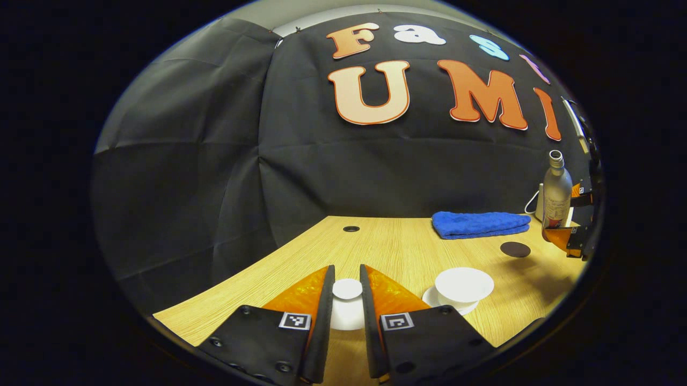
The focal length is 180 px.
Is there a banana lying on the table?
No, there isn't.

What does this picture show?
A fisheye view shows a two-fingered gripper over a wooden table with white items, a cloth and a bottle, in front of a dark backdrop with colourful letters.

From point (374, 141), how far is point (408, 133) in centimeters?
distance from point (374, 141) to point (408, 133) is roughly 12.6 cm

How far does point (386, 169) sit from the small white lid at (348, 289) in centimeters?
Between the small white lid at (348, 289) and point (386, 169), the distance is 55.3 cm.

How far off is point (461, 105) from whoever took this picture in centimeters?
From where the picture was taken, point (461, 105) is about 42.5 cm away.

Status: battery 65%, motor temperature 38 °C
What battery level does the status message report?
The battery level is 65%.

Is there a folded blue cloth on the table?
Yes, there is.

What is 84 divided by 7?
12

